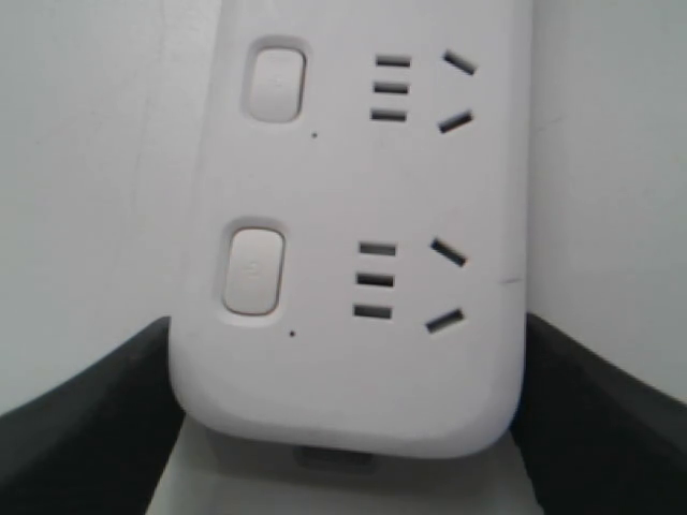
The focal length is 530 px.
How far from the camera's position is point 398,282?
0.345 ft

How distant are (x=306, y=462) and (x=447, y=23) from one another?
107 mm

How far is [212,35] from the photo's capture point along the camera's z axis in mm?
153

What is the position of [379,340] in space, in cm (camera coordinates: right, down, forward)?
(0.7, 2.1, 10.3)

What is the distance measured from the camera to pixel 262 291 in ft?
0.35

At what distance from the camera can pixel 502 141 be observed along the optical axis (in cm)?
11.2

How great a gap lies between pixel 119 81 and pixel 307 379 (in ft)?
0.34

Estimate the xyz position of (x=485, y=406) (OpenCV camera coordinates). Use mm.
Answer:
(27, 32, 99)

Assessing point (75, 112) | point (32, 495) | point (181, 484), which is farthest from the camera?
point (75, 112)

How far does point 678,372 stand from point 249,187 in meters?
0.11

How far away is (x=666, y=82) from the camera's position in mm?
147

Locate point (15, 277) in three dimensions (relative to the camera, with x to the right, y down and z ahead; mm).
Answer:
(-85, 11, 140)

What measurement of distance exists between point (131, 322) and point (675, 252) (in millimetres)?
140

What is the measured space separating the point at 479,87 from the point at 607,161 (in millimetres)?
51

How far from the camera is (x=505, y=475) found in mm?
125

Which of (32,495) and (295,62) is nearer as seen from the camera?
(32,495)

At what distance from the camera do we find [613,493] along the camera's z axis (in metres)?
0.09

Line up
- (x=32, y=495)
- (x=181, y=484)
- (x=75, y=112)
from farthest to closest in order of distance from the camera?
(x=75, y=112)
(x=181, y=484)
(x=32, y=495)

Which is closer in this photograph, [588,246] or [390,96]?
[390,96]

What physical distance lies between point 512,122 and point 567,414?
59 millimetres

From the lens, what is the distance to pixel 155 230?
141mm

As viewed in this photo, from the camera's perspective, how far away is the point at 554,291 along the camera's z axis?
13.5cm

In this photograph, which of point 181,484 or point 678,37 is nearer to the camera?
point 181,484
